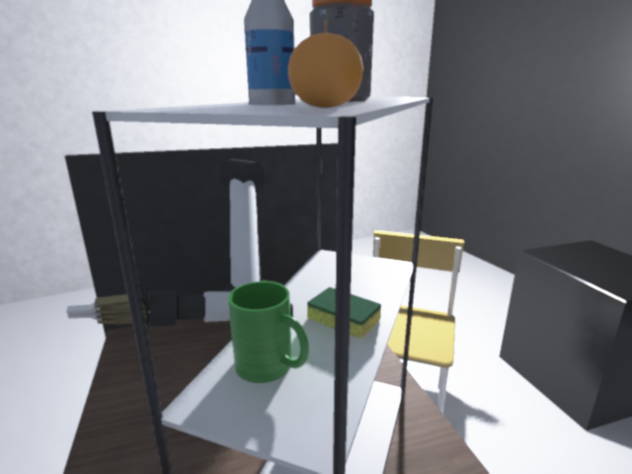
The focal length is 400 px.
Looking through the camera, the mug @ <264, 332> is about 0.433 meters away.
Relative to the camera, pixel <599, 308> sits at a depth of 1.729 meters.
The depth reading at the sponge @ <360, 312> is 0.546 meters.
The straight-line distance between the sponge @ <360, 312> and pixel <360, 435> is 0.344 meters.
